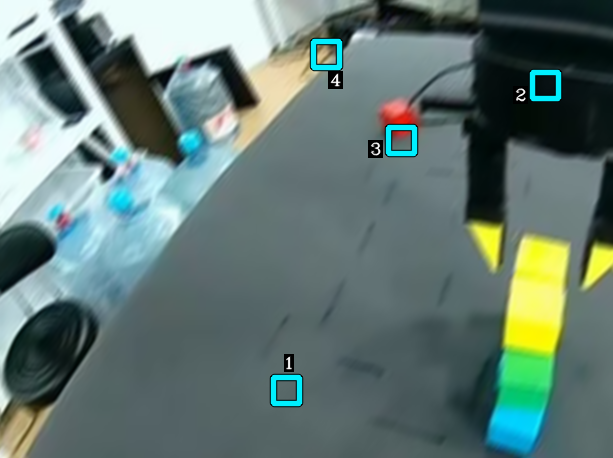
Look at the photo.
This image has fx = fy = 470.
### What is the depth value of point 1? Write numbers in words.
Thirty-three centimetres.

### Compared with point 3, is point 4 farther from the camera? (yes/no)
Yes.

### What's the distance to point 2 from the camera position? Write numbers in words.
Thirteen centimetres.

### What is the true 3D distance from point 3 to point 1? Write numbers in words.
Thirty-two centimetres.

